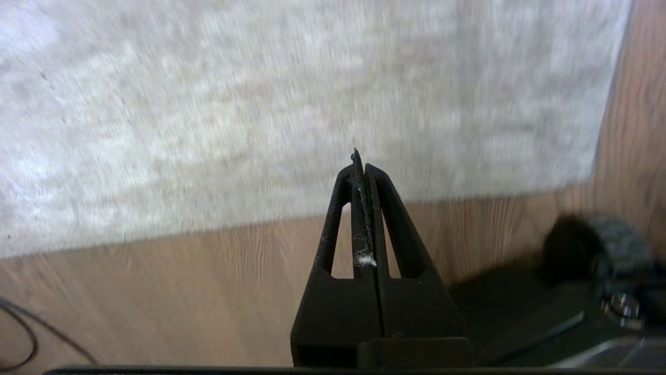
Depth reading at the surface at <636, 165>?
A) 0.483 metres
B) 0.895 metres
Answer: A
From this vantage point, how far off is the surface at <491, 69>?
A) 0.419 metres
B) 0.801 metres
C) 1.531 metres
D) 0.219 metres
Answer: A
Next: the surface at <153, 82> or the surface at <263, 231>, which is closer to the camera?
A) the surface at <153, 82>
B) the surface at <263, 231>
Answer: A
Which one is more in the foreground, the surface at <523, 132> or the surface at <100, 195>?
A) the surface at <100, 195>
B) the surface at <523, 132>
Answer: B
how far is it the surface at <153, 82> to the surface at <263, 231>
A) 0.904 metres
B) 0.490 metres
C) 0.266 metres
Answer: C
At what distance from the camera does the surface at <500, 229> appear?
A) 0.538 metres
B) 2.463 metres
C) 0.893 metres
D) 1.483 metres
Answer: A
